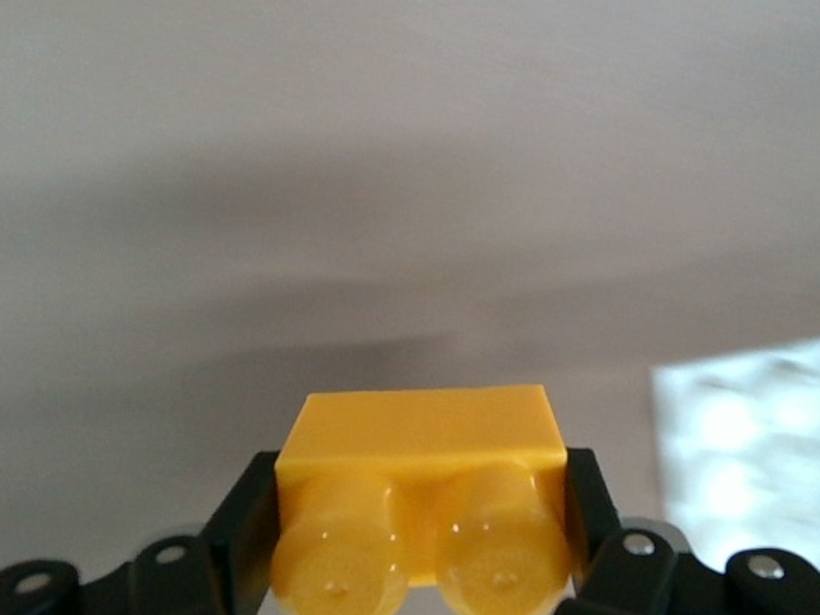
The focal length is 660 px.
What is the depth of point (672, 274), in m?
0.26
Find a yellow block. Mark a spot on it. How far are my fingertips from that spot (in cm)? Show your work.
Where the fingertips would meet: pixel (426, 478), depth ≈ 16.4 cm
Yellow block: pixel (407, 489), depth ≈ 13.5 cm
Forward = object depth - fingertip depth = 13.5 - 16.4 = -2.9 cm
Right of the fingertips ≈ -0.2 cm
Down from the fingertips ≈ -0.9 cm
Total distance = √(forward² + right² + down²) = √((-2.9)² + (-0.2)² + (-0.9)²) = 3.0 cm
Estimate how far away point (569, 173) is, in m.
0.25
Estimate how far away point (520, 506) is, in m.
0.12
